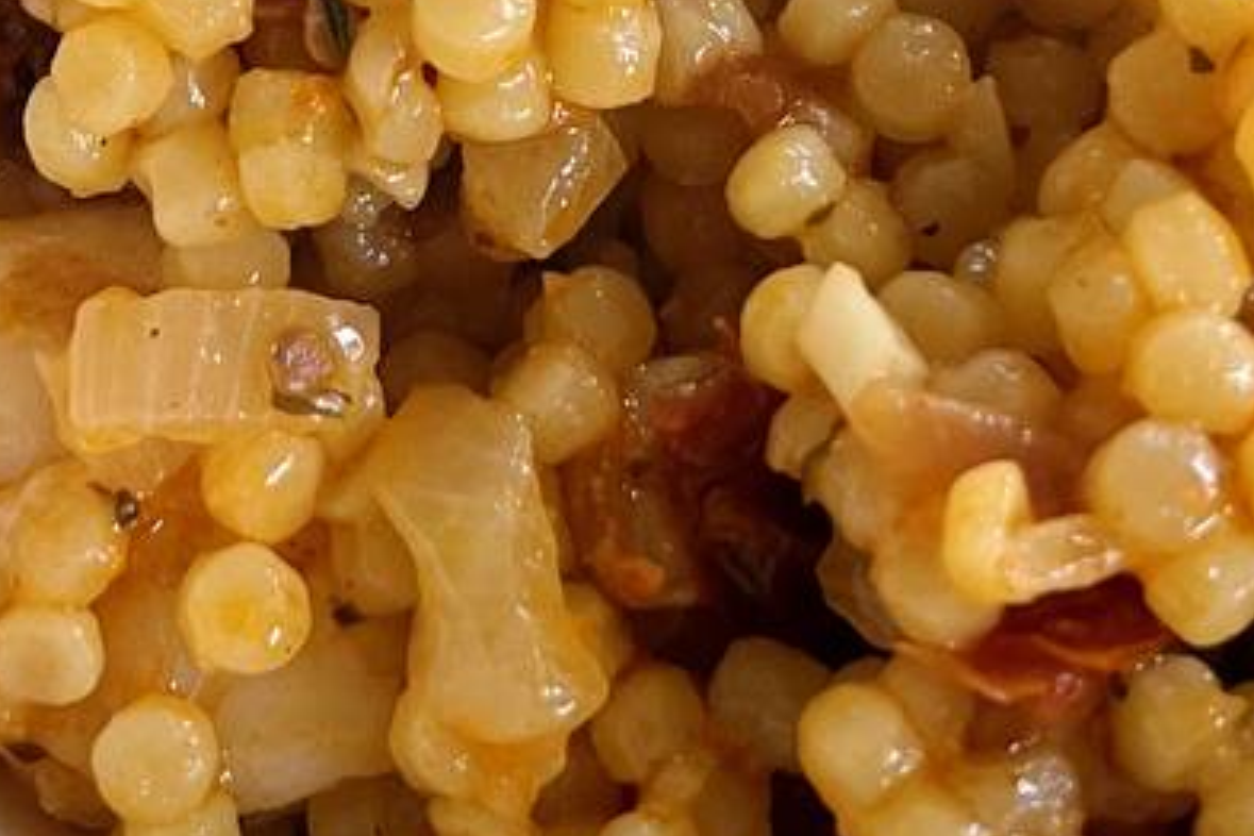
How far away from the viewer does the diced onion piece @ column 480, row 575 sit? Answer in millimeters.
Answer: The depth is 260 millimeters.
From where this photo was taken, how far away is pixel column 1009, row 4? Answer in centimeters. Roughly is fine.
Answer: Around 28 centimeters.
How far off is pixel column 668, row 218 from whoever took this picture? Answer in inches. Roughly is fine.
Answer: I'd say 11 inches.
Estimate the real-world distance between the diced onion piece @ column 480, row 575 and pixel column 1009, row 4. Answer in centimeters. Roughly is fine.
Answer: Best guess: 4 centimeters.
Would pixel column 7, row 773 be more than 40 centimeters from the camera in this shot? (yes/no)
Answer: No
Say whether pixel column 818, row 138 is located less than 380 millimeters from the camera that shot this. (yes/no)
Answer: Yes
